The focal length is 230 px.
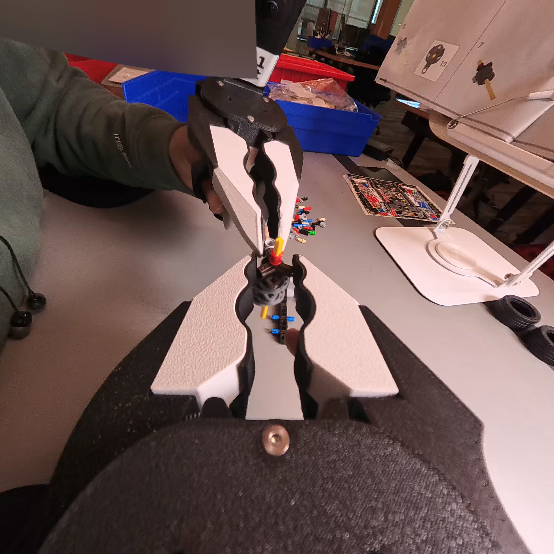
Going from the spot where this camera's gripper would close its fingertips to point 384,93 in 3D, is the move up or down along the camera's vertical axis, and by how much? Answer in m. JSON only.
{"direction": "up", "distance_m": 2.448}

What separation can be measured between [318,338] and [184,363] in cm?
4.3

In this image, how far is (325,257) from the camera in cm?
33.1

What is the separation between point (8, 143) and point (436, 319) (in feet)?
1.548

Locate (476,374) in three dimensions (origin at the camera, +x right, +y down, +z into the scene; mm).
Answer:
(210, 102, 244)

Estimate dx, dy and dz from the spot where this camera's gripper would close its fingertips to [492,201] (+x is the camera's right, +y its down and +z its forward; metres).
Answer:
(1.849, -0.629, 1.837)

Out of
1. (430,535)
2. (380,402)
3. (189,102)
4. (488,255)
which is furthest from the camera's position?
(488,255)

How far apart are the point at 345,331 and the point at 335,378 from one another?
0.020 meters

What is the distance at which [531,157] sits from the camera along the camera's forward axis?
0.235m

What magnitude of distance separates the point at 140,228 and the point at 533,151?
453mm

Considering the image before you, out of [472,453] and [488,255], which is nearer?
[472,453]

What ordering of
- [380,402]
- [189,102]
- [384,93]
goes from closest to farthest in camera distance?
[380,402]
[189,102]
[384,93]

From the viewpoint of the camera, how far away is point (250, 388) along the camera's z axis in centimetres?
19.0

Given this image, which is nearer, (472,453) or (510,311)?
(472,453)

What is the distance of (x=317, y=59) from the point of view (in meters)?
3.095

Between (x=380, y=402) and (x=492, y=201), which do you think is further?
(x=492, y=201)

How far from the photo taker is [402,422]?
56mm

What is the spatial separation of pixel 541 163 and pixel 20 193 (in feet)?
1.637

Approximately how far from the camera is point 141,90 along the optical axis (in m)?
0.439

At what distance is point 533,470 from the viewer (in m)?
0.191

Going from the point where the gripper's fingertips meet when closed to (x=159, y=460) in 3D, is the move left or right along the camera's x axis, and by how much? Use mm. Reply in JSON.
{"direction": "left", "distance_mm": 23}

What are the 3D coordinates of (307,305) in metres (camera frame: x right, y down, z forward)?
(0.013, 0.013, 0.100)

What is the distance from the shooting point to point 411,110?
1769 mm

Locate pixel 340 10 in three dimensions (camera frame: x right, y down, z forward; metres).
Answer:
(1.264, -5.350, 4.661)

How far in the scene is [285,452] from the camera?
0.158 ft

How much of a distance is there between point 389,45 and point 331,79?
3582mm

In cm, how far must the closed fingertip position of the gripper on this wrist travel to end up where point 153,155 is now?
20.4
